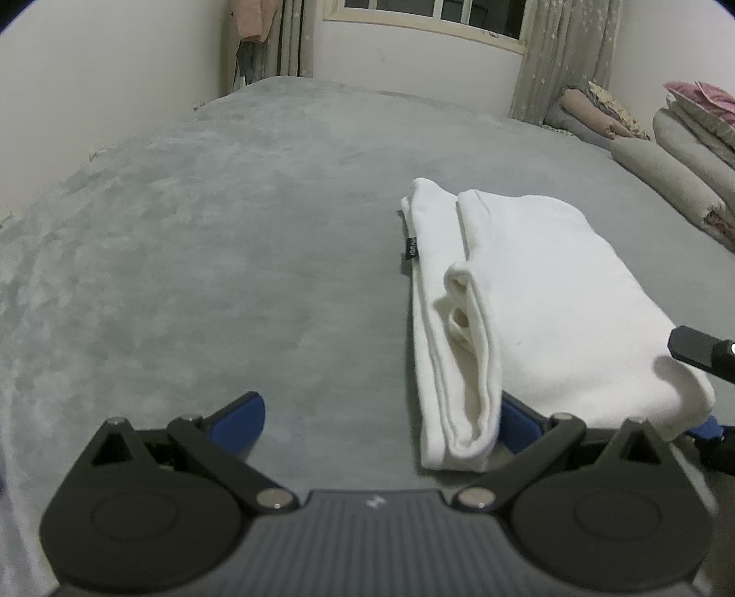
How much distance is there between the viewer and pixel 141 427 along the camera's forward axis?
12.1cm

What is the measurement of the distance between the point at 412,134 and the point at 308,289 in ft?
1.600

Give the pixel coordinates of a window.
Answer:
(432,18)

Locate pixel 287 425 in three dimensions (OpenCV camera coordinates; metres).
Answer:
(-0.038, 0.048, 0.140)

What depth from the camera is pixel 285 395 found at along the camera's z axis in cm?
15.0

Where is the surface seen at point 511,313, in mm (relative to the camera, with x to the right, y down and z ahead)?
(68, -1, 163)

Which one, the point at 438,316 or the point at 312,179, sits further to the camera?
the point at 312,179

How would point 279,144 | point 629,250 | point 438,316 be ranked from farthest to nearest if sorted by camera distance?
point 279,144 > point 629,250 > point 438,316

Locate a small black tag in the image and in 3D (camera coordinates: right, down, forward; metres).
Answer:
(410, 250), at (0.024, -0.045, 0.229)

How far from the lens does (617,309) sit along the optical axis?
16.9 cm

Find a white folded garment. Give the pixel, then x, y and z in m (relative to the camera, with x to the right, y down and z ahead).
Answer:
(542, 293), at (0.093, -0.013, 0.175)

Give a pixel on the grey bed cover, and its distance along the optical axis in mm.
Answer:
(206, 257), 213 mm

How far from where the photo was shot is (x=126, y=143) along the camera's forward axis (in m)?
0.395

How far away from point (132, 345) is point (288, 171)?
10.23 inches

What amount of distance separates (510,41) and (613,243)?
2427 millimetres

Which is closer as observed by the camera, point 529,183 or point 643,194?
point 529,183

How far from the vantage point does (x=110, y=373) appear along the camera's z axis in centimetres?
13.6

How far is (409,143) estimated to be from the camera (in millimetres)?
500

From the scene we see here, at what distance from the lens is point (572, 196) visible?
45.4cm

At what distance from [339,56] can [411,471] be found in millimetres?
2500

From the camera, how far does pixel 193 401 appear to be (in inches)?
5.43
